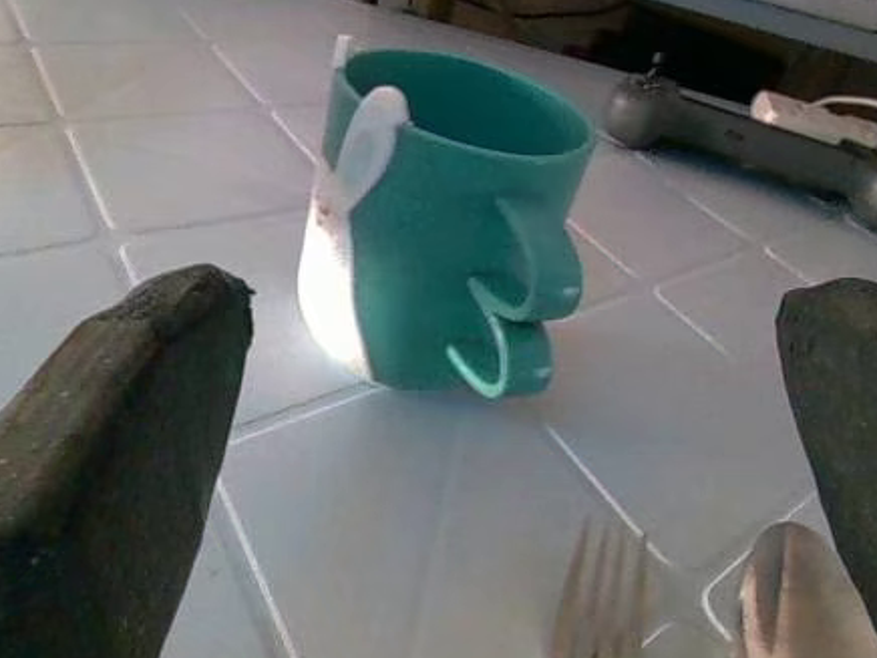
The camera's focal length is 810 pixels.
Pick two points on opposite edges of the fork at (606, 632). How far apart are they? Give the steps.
True size ~ 2.3 cm
Opposite edges: (555, 630), (643, 635)
Size in pixels = sqrt((643 - 555)**2 + (635 - 630)**2) = 88 px
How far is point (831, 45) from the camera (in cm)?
65.3
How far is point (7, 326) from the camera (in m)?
0.25
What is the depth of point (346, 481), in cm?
22.8
